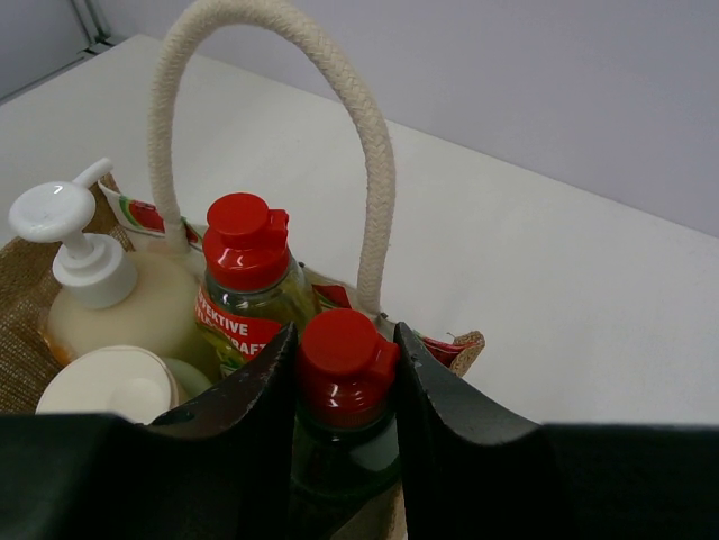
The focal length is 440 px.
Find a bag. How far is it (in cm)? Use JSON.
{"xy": [143, 227], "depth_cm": 23.6}
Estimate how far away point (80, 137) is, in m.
0.499
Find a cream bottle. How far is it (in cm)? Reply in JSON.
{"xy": [118, 298], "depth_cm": 21.0}
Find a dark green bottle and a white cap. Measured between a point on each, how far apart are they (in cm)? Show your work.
Dark green bottle: at (345, 452), depth: about 13.4 cm
White cap: at (93, 267), depth: about 19.3 cm
Difference across the image: about 12.7 cm
Depth difference = 19.3 - 13.4 = 5.9 cm
Straight-line distance = sqrt(difference across the image^2 + depth difference^2) = sqrt(12.7^2 + 5.9^2) = 14.0 cm
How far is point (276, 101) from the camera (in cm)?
55.1
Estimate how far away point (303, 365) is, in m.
0.120
